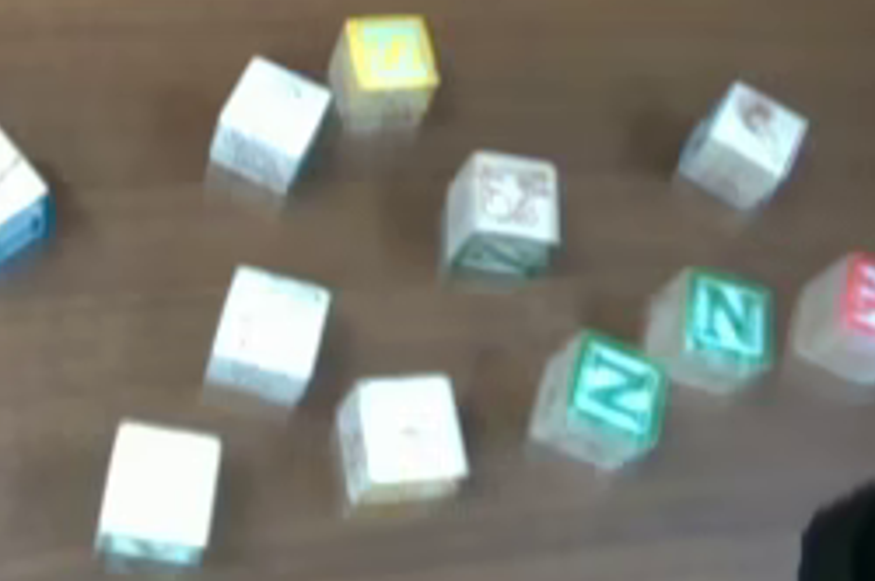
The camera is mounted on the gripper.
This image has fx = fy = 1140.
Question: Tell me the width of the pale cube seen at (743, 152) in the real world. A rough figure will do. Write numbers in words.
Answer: three centimetres

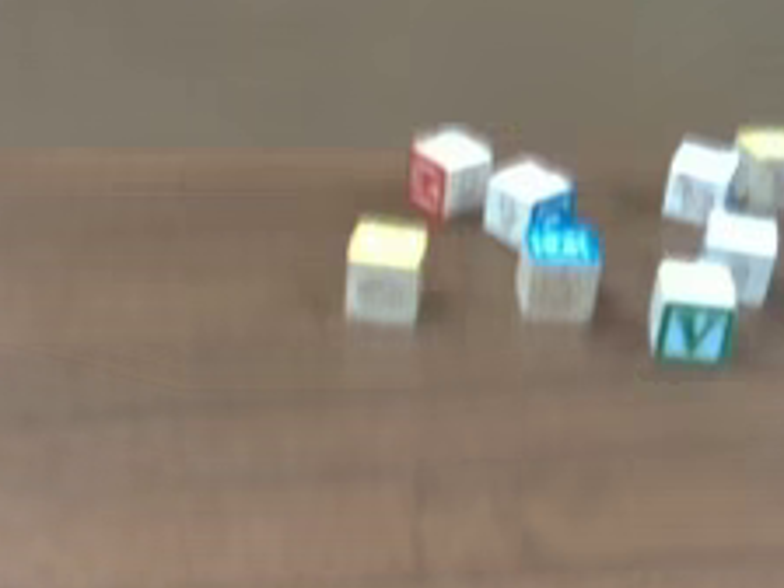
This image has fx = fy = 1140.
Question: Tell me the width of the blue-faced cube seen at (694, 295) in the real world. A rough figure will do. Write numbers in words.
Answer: three centimetres

